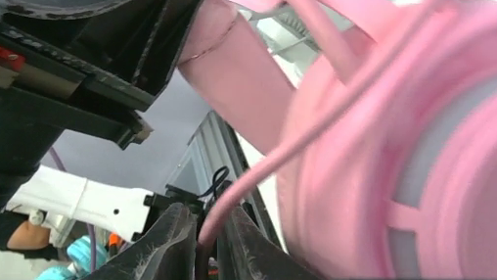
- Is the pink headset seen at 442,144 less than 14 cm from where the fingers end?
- Yes.
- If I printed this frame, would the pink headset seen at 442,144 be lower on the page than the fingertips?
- No.
